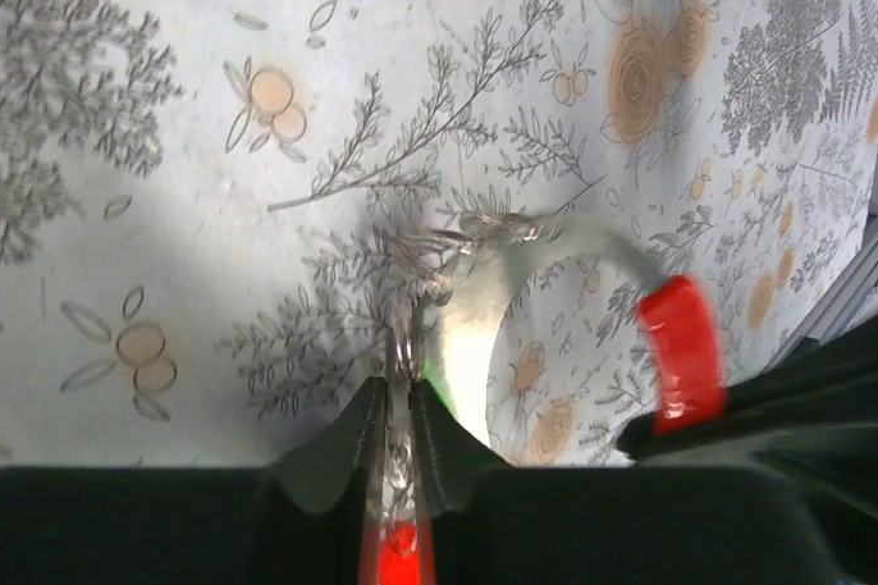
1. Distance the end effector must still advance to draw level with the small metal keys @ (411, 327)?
20 mm
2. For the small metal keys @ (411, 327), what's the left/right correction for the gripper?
right by 3 mm
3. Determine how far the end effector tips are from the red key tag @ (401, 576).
74 mm
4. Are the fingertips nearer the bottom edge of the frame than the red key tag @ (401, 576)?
no
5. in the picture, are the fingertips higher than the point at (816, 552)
yes
